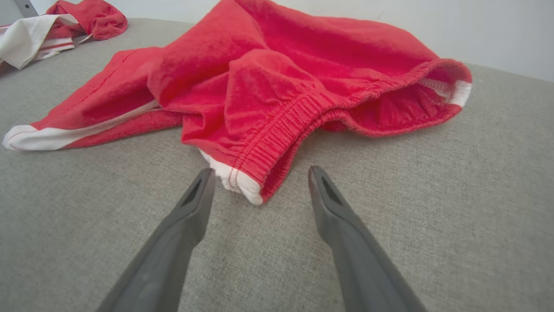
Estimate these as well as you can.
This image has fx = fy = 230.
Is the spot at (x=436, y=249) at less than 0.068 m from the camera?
no
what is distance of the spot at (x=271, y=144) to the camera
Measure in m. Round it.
0.13 m
